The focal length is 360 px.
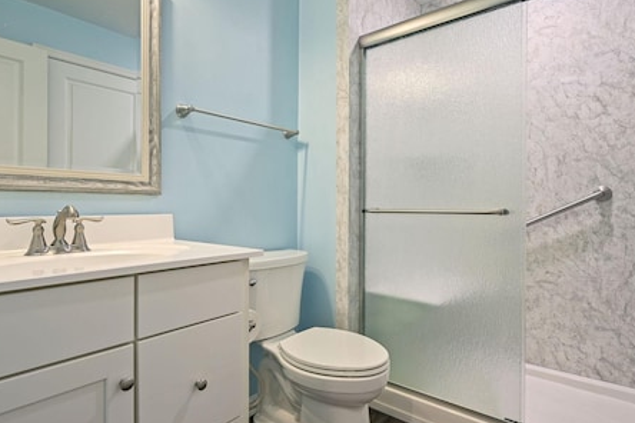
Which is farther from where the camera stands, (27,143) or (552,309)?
(552,309)

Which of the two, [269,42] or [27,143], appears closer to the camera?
[27,143]

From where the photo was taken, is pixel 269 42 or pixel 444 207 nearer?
pixel 444 207

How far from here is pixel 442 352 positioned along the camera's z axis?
1.55m

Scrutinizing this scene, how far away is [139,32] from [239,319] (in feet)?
3.59

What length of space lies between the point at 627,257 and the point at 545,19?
1.34 m

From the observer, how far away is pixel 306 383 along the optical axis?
4.07 feet

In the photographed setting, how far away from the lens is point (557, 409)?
5.18 ft

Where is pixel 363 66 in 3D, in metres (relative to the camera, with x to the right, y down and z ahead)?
(0.25, -0.75, 1.82)

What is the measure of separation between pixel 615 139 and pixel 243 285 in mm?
1905

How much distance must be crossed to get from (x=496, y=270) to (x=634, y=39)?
138 cm

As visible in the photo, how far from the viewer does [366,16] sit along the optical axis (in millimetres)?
1853

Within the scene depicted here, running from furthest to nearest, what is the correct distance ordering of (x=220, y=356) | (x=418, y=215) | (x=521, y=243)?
(x=418, y=215)
(x=521, y=243)
(x=220, y=356)

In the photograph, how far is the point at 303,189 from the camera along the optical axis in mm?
1929

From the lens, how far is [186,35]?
1.48 meters

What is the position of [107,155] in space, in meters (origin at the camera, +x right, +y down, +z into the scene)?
(-0.72, -0.20, 1.28)

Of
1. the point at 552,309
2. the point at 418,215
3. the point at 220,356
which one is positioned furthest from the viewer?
the point at 552,309

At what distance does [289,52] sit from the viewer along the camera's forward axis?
6.23 ft

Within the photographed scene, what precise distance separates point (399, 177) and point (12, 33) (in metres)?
1.47

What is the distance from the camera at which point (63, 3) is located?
3.90ft

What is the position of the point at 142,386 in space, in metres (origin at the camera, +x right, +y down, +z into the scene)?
(-0.41, 0.41, 0.87)

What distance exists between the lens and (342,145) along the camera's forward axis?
177 cm

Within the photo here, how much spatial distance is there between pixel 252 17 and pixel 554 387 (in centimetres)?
239
